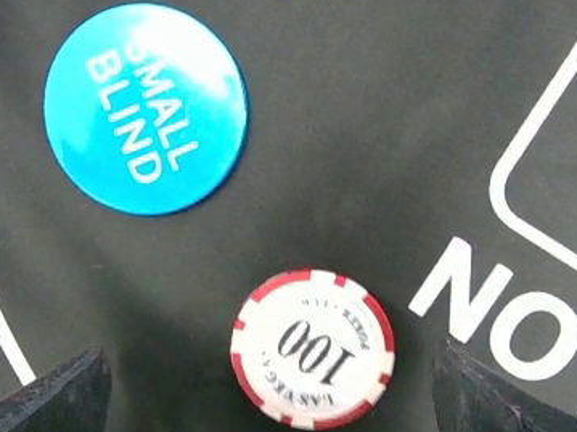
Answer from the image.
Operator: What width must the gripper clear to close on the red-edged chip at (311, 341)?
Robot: About 1.6 inches.
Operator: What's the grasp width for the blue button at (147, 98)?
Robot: About 2.0 inches.
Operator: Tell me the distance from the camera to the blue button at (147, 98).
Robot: About 6.0 inches.
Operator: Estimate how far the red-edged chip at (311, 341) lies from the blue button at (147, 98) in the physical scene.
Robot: About 2.8 inches.
